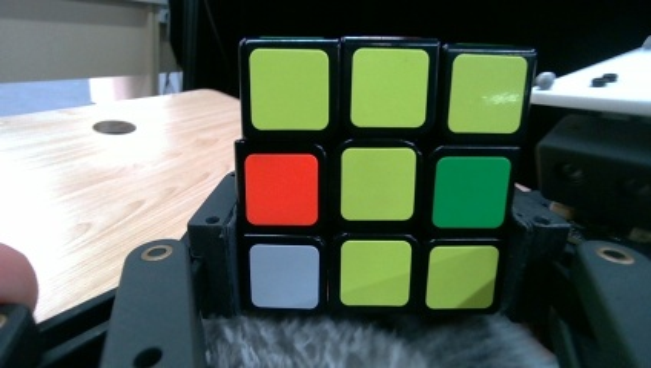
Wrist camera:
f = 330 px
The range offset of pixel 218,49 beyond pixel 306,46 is 53 in.
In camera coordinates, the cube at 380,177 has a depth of 3 in.
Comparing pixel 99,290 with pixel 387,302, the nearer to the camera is pixel 387,302.
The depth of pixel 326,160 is 3 in.
